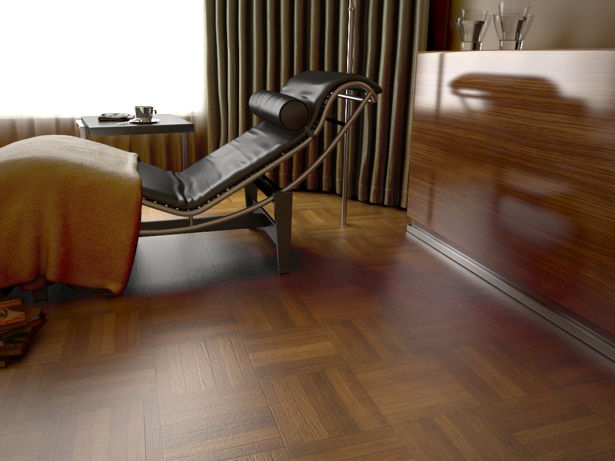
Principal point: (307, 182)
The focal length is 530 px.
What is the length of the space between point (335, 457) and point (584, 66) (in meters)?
1.30

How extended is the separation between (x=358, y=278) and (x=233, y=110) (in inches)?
70.3

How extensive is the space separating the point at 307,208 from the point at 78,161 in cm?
149

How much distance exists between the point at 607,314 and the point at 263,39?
2.50 meters

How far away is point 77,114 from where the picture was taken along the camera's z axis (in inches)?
137

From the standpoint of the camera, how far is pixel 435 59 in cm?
237

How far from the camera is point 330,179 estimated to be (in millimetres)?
3433

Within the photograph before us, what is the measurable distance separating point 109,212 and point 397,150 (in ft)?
5.63

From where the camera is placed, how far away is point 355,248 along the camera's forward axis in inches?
96.7

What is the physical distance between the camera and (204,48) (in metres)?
3.65

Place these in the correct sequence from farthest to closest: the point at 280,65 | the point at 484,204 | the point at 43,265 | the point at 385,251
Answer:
1. the point at 280,65
2. the point at 385,251
3. the point at 484,204
4. the point at 43,265

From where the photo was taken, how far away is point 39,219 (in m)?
1.80

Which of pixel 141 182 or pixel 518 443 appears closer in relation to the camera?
pixel 518 443

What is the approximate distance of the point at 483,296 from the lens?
1.98m

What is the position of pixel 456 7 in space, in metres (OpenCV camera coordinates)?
(0.83, -0.97, 2.95)

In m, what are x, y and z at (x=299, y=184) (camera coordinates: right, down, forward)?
(-0.05, 0.01, 3.49)

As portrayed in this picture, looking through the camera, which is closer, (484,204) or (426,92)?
(484,204)

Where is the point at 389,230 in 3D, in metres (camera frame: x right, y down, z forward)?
(0.42, 0.24, 2.73)

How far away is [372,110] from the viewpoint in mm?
3111

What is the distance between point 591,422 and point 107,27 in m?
3.30

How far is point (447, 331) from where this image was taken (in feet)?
5.64

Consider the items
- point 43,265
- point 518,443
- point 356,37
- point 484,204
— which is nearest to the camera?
point 518,443

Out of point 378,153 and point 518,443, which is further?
point 378,153
